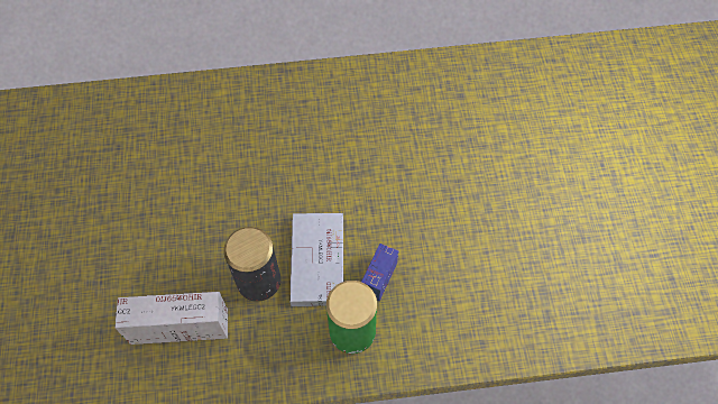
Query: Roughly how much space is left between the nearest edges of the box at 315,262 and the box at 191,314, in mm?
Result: 92
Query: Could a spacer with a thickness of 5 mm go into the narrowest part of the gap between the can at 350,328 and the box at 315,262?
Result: Yes.
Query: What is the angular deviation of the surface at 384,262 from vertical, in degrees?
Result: 89
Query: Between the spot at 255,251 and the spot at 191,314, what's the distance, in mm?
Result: 122
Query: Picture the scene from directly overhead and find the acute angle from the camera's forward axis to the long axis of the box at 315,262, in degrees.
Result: 0
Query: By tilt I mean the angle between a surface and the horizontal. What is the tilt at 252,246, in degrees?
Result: 0
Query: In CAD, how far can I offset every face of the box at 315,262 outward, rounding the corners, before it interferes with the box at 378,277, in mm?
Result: 26
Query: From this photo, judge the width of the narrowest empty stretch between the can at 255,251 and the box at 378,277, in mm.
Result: 120
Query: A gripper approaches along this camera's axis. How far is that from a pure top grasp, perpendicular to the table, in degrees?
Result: 28
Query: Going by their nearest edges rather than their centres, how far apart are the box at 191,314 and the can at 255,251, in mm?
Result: 29
